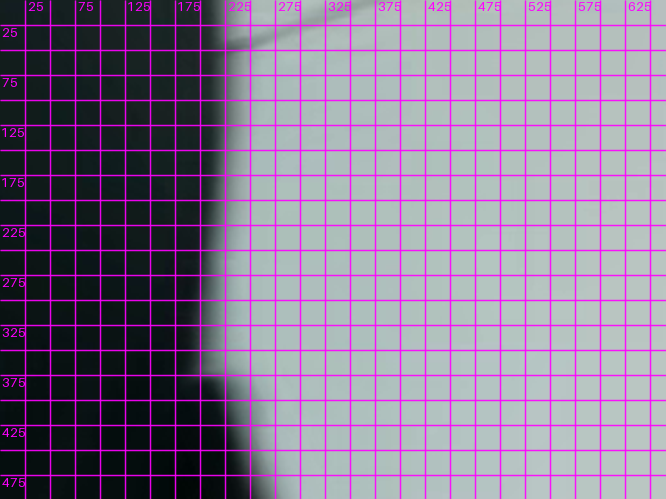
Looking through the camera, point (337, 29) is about 419 millimetres away.
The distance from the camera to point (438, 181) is 378 millimetres.
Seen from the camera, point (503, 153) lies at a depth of 373 millimetres.
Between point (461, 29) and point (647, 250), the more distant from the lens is point (461, 29).
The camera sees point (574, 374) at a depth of 335 millimetres.
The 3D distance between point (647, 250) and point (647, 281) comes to 8 millimetres.
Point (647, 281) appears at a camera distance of 338 millimetres.
